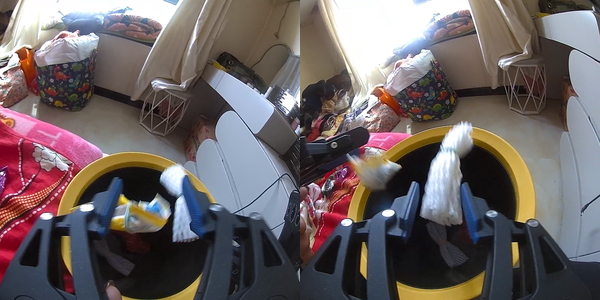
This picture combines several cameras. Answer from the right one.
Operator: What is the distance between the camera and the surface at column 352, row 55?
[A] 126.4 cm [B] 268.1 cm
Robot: A
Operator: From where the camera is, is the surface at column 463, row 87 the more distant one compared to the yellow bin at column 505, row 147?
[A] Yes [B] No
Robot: A
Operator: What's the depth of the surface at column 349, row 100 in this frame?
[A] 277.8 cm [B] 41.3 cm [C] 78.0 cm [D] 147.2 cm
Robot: D
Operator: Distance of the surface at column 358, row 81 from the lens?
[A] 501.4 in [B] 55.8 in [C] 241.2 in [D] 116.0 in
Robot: B
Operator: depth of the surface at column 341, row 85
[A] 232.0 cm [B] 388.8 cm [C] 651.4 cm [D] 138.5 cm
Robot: D
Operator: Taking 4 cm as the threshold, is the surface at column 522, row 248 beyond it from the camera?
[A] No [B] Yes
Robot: B
